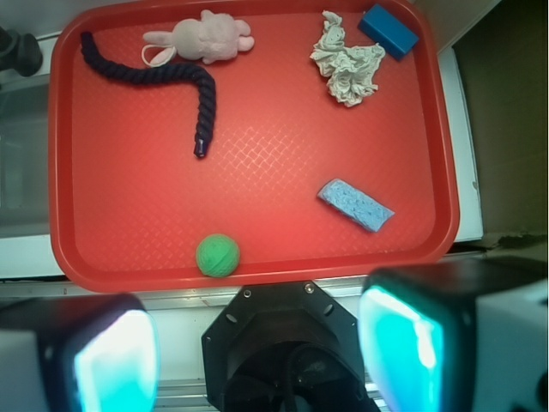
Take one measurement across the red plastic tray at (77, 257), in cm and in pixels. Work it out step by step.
Real span ≈ 41.0 cm
Edge pixels: (48, 151), (448, 128)
Apparent span = √((448 - 48)² + (151 - 128)²) = 401 px
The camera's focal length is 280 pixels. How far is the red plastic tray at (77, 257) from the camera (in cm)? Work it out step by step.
Distance = focal length × real span / apparent span = 280 × 41.0 / 401 = 28.6 cm
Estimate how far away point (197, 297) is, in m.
0.278
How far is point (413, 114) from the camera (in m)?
0.301
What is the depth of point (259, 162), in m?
0.289
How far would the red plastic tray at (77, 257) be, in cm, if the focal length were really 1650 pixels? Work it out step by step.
Distance = focal length × real span / apparent span = 1650 × 41.0 / 401 = 168.7 cm
